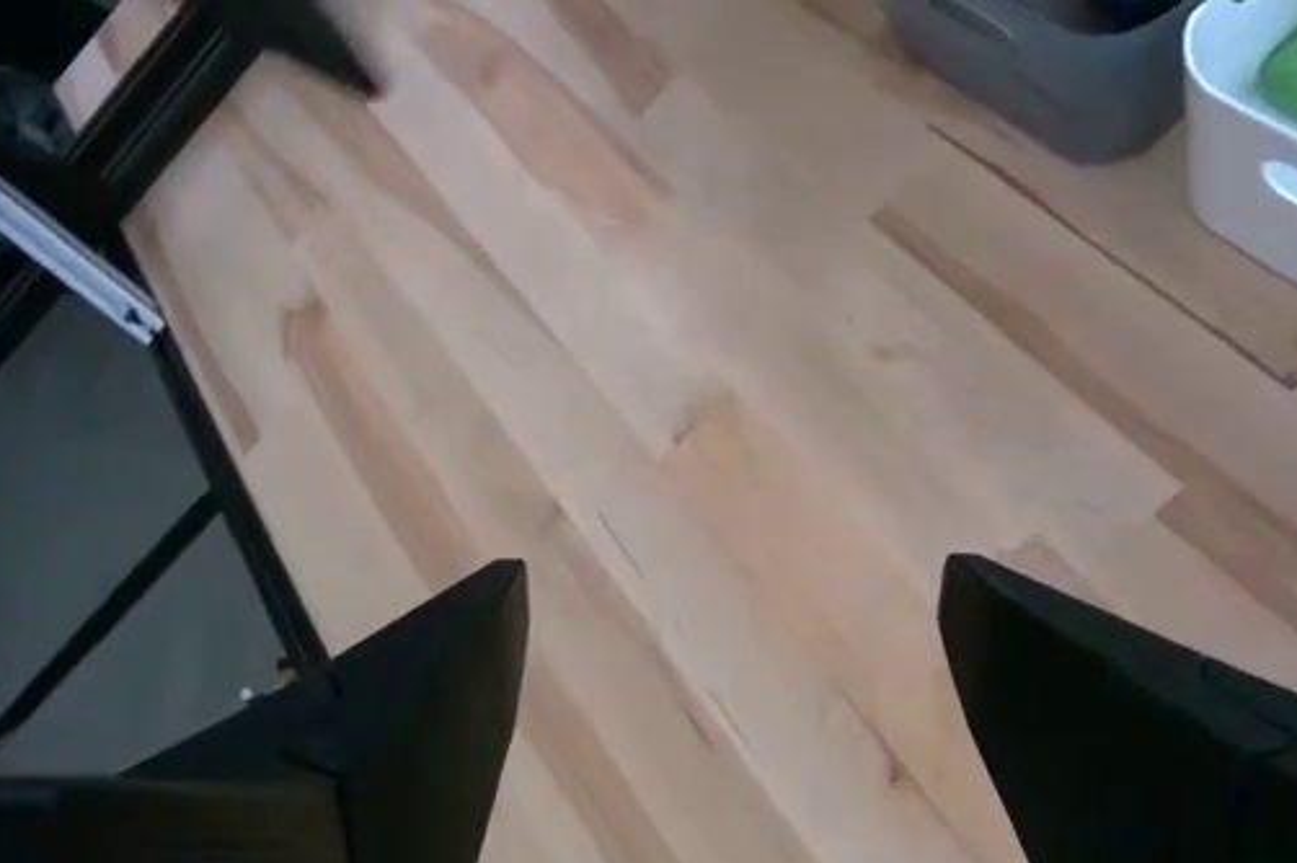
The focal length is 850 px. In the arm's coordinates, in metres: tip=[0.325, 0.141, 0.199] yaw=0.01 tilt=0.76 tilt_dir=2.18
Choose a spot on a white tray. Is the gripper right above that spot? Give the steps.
White tray: at (1272, 176)
Spot straight below the gripper: (992, 646)
Offset right in the picture ≈ 0.093 m
Offset up in the picture ≈ 0.128 m
Picture right, in the arm's axes = (cos(yaw), sin(yaw)) = (cos(0.01), sin(0.01)) = (1.000, 0.010)
Picture up, in the arm's axes = (-sin(yaw), cos(yaw)) = (-0.010, 1.000)
Move = offset right · picture right + offset up · picture up = 0.093 · (1.000, 0.010) + 0.128 · (-0.010, 1.000) = (0.092, 0.129) m
Goal = tip + move = (0.325, 0.141) + (0.092, 0.129) = (0.417, 0.270) m
Distance to move = √(0.092² + 0.129²) = 0.158 m
Lined up (within 0.02 m)? 0.158 ≥ 0.02, so no
